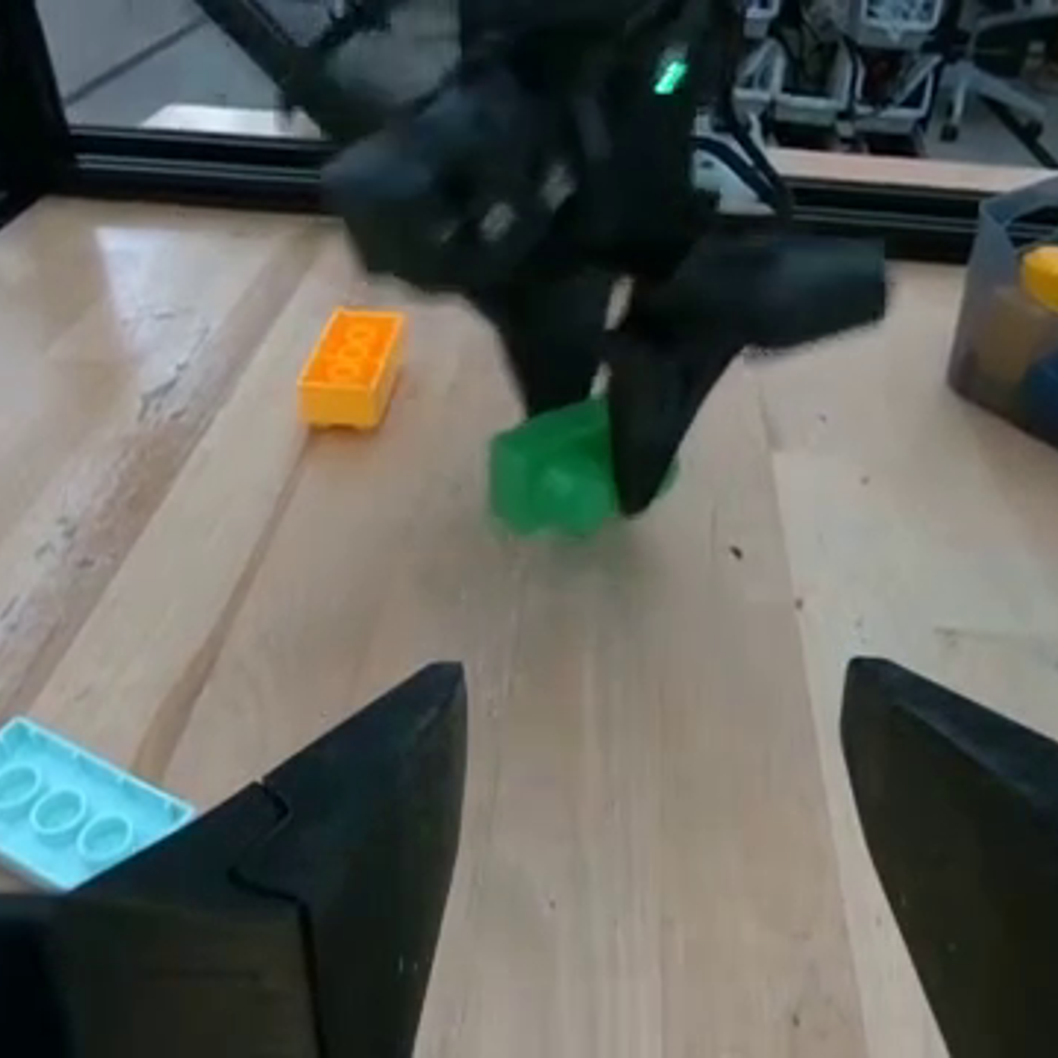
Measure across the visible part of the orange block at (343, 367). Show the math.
Physical size ≈ 3.8 cm
Endpoints: (308, 365), (398, 372)
Apparent size = sqrt((398 - 308)^2 + (372 - 365)^2) = 90 px
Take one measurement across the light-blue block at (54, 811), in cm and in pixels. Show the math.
Physical size ≈ 3.5 cm
Endpoints: (21, 875), (85, 753)
Apparent size = sqrt((85 - 21)^2 + (875 - 753)^2) = 138 px
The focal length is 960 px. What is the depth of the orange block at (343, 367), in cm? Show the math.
Depth = focal length * physical size / apparent size = 960 * 3.8 / 90 = 40.5 cm
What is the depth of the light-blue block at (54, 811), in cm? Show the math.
Depth = focal length * physical size / apparent size = 960 * 3.5 / 138 = 24.3 cm
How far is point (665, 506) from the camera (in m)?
0.368
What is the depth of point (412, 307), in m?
0.484
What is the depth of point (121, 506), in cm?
35.3
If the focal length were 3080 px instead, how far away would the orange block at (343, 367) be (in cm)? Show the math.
Depth = focal length * physical size / apparent size = 3080 * 3.8 / 90 = 130.0 cm
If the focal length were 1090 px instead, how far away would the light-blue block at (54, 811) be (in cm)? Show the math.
Depth = focal length * physical size / apparent size = 1090 * 3.5 / 138 = 27.6 cm
